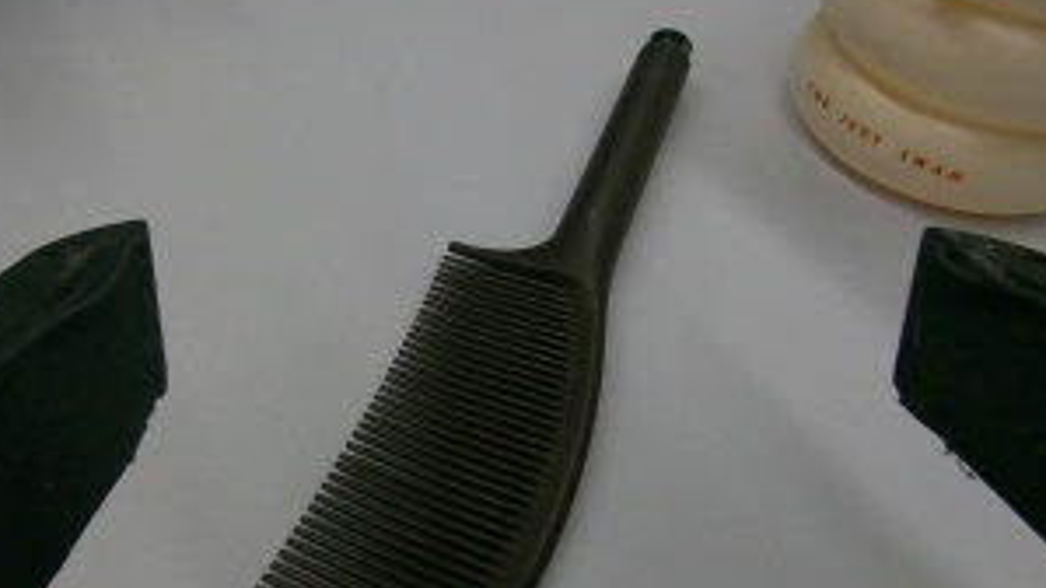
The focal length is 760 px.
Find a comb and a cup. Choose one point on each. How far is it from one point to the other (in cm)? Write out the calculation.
Comb: at (495, 428), depth ≈ 17.2 cm
Cup: at (1019, 8), depth ≈ 18.5 cm
Offset in the image plane ≈ 16.3 cm
Depth offset = 18.5 - 17.2 = 1.3 cm
Straight-line distance = sqrt(offset in the image plane^2 + depth offset^2) = sqrt(16.3^2 + 1.3^2) = 16.4 cm
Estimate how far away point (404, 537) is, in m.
0.16
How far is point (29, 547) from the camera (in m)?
0.06
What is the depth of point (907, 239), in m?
0.23
